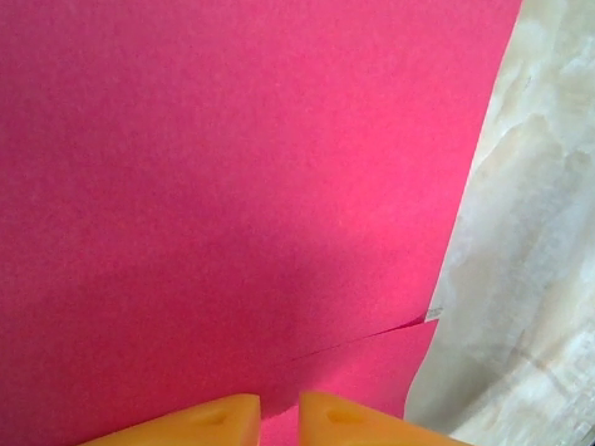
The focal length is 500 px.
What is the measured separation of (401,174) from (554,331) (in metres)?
0.143

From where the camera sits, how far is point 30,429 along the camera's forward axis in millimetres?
61

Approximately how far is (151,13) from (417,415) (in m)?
0.130

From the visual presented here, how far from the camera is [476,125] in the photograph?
10.4cm

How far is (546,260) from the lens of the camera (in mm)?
162

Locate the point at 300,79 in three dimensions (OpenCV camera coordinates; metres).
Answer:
(0.000, -0.020, 0.069)

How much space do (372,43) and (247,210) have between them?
0.032 metres

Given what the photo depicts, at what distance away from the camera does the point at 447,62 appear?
90 millimetres

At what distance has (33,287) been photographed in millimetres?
55

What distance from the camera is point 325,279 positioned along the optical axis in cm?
9.0

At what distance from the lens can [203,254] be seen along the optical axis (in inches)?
2.72

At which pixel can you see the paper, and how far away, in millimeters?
[190, 155], 62 millimeters

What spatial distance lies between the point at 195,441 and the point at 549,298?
15.1 cm

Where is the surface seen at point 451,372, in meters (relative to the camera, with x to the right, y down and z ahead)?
(0.045, 0.044, 0.147)

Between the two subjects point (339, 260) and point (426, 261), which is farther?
point (426, 261)

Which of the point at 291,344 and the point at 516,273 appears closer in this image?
the point at 291,344

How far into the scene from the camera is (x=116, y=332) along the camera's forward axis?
2.53 inches

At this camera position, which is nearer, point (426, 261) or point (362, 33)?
point (362, 33)
